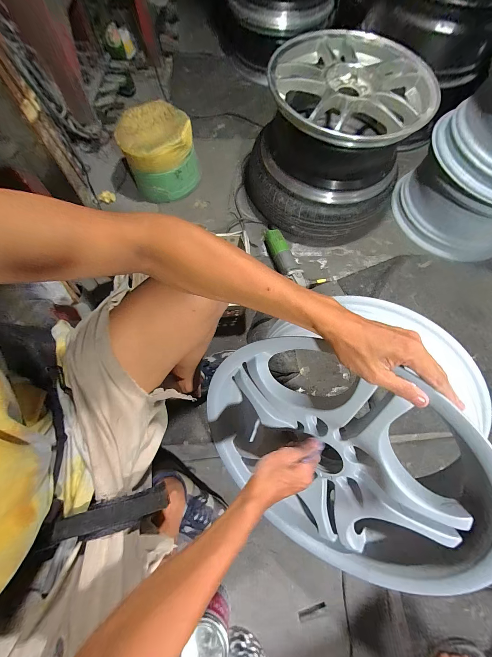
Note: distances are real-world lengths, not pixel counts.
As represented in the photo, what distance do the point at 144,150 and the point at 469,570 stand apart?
118.5 centimetres

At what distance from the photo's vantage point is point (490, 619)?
23.03 inches

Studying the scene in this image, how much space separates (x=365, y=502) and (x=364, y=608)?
414 millimetres

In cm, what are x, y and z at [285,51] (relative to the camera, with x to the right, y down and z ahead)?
(11.8, -83.0, 77.7)

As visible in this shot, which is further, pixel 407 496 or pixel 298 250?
pixel 298 250

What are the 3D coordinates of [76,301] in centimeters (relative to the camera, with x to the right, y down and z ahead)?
(-41.7, -6.7, 63.9)

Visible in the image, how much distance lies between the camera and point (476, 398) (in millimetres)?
414

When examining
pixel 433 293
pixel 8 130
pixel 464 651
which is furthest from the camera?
pixel 433 293

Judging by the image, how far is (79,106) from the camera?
0.905 meters

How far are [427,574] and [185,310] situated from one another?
0.523 meters

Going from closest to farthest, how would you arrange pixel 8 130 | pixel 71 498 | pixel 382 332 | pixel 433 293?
pixel 382 332
pixel 71 498
pixel 8 130
pixel 433 293

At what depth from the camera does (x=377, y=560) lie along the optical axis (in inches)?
17.60

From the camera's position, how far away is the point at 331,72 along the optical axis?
0.765 m

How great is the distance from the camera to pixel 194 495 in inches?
23.40

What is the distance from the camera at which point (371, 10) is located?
3.135 feet

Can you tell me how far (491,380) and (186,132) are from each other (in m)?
1.239

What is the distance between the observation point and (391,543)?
447mm

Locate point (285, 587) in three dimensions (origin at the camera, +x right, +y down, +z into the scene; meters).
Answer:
(0.092, 0.596, 0.597)

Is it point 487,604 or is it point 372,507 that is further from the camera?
point 487,604

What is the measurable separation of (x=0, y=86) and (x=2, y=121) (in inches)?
2.00

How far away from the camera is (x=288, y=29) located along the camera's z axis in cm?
114.1

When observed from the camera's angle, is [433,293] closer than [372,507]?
No

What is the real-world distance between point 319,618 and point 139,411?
0.627m
